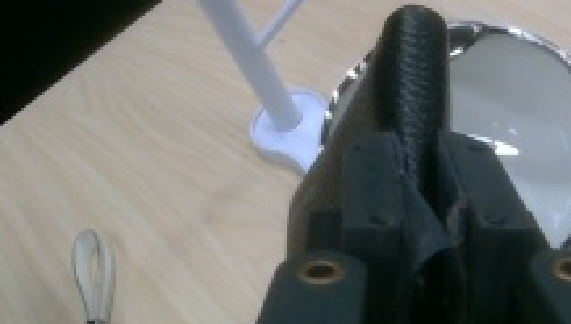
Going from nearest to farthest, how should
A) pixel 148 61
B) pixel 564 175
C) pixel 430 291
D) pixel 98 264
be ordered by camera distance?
pixel 430 291
pixel 564 175
pixel 98 264
pixel 148 61

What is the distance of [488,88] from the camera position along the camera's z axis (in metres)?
0.256

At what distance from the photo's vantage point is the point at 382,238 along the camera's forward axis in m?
0.075

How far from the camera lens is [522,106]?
24.9 centimetres

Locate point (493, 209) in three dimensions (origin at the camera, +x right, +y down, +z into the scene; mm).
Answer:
(28, 7, 76)

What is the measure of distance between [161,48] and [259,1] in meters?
0.103

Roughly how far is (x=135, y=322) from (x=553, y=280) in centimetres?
34.6

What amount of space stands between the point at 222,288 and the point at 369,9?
10.23 inches

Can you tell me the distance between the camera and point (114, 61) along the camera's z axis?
0.574 m

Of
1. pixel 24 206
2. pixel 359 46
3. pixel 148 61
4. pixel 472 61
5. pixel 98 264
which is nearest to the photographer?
pixel 472 61

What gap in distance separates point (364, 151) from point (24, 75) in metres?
0.974

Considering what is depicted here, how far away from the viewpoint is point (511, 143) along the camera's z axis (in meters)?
0.251

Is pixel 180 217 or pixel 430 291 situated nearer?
pixel 430 291

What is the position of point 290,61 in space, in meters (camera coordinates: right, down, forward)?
(0.006, -0.083, 0.473)

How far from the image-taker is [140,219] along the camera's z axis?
0.428 m

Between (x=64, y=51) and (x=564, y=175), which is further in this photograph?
(x=64, y=51)

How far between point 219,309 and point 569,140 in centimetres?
22.4

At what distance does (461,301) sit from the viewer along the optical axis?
7.7cm

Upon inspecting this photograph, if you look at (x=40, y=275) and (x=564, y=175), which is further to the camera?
(x=40, y=275)

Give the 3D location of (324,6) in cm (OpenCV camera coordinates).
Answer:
(3.6, -13.8, 50.4)

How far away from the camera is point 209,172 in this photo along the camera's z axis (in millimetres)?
431

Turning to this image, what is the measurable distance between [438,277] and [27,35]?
3.216 feet

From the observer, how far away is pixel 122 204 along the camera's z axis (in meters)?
0.446
